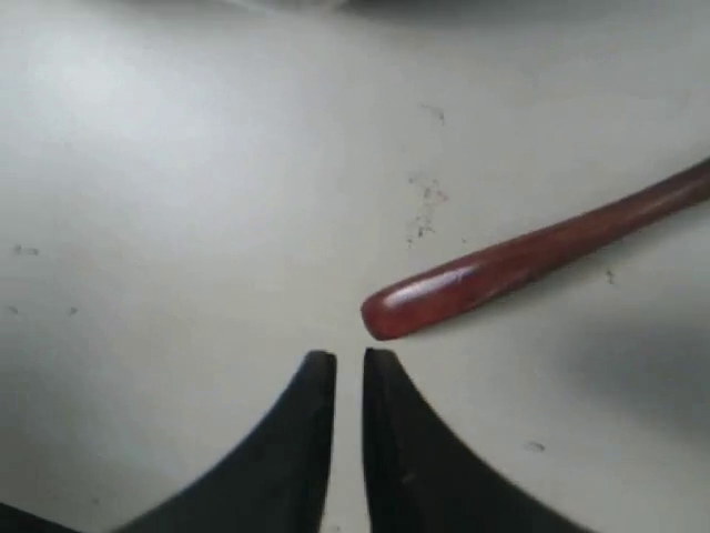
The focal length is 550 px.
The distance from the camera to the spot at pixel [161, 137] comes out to 7 in.
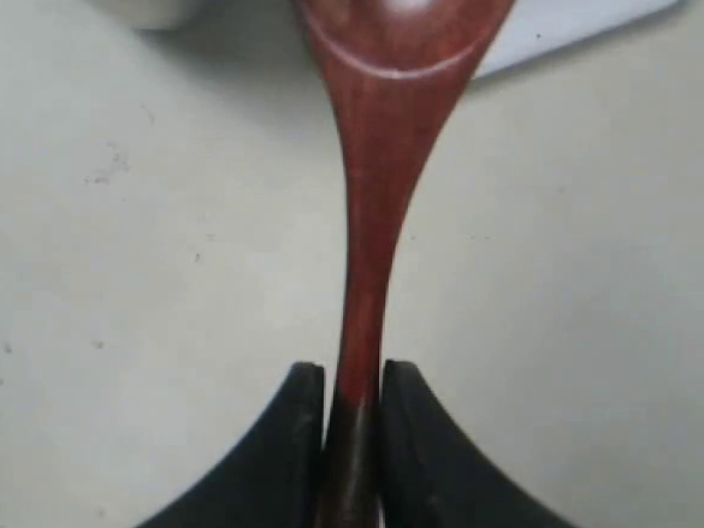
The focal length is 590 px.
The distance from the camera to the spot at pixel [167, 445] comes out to 11 in.
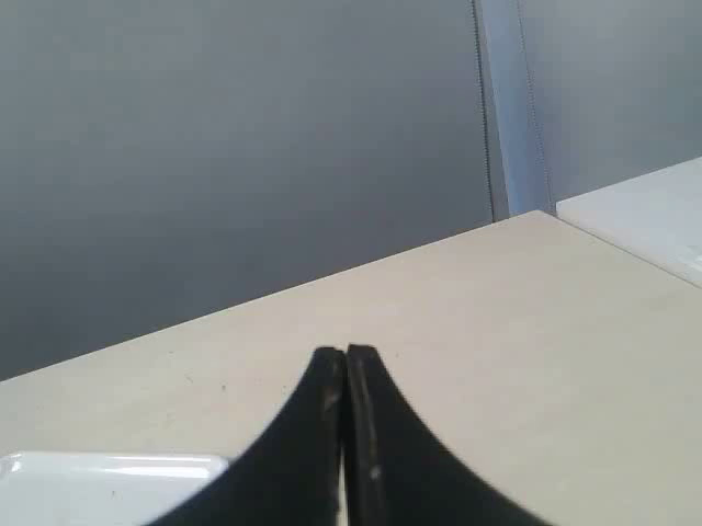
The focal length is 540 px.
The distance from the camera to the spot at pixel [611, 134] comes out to 33 in.
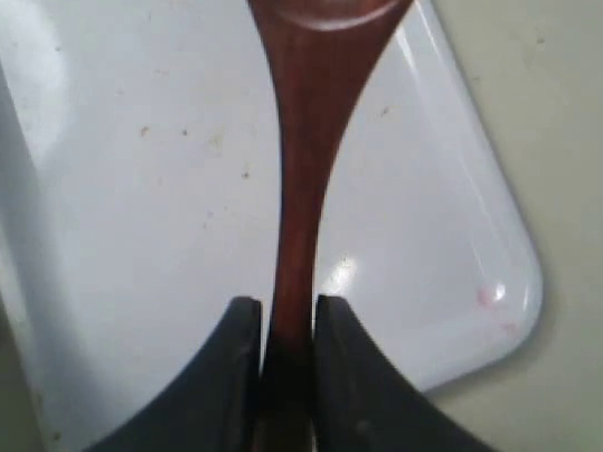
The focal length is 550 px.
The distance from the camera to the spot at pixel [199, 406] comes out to 3 in.
